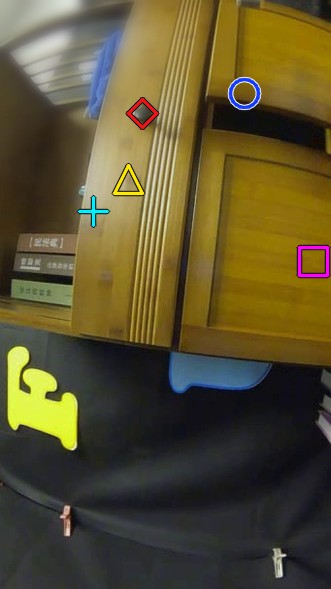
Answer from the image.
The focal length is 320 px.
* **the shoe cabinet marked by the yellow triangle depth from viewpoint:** 352 millimeters
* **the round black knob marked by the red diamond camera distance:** 324 millimeters
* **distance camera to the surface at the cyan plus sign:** 363 millimeters
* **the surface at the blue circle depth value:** 317 millimeters
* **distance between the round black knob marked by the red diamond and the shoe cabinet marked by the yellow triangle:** 83 millimeters
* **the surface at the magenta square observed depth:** 333 millimeters
